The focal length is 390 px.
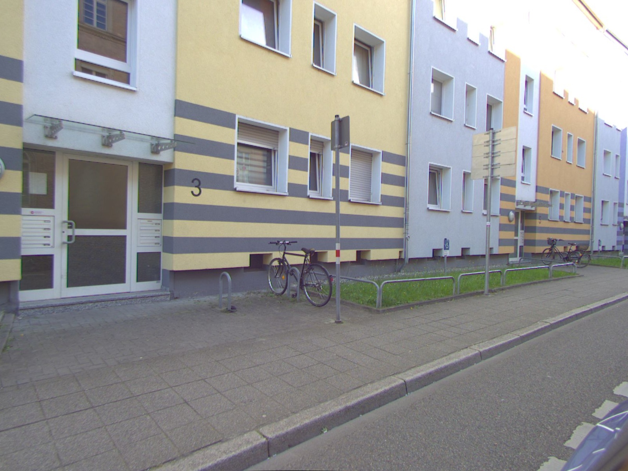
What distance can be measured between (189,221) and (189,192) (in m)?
0.48

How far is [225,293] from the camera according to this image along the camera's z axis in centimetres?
717

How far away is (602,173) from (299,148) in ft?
70.2

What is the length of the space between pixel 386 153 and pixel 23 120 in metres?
7.95

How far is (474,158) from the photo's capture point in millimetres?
9056

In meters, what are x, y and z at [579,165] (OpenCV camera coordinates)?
(13.09, -3.36, 19.90)

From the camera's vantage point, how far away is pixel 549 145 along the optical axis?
57.1 feet

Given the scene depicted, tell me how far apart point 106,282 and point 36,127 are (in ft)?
7.91

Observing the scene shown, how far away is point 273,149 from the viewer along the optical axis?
8.33 meters

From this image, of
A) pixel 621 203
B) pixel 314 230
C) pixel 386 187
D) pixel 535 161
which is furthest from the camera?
pixel 621 203

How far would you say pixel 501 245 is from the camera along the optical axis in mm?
14859

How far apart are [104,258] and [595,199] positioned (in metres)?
24.2

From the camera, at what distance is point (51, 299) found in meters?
5.50

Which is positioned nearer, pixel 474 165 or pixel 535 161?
pixel 474 165

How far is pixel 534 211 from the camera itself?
17.1 m

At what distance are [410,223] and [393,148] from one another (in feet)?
7.03

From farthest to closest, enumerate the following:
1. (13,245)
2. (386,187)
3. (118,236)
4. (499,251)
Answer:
(499,251) → (386,187) → (118,236) → (13,245)

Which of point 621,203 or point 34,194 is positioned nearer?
point 34,194

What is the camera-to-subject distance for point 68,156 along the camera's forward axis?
5692 mm

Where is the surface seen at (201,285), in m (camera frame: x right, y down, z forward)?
(-2.04, 0.87, 6.97)

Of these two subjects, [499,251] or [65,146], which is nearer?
[65,146]

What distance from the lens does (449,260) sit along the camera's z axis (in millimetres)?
12915

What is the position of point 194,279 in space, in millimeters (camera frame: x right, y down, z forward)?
(-2132, 758, 6868)
